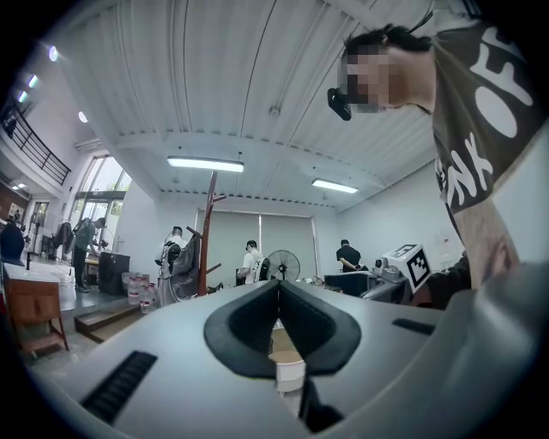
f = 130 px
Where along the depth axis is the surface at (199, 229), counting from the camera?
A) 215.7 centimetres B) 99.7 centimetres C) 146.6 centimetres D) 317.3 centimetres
D) 317.3 centimetres

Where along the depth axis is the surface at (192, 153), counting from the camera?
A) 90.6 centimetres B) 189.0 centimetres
B) 189.0 centimetres

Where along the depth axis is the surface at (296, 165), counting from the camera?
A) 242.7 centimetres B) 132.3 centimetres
A) 242.7 centimetres

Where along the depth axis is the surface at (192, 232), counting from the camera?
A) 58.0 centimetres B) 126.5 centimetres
A) 58.0 centimetres

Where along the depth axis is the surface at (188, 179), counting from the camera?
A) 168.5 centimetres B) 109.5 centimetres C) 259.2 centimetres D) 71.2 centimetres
C) 259.2 centimetres

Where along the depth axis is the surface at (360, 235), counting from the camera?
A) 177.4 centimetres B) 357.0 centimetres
B) 357.0 centimetres

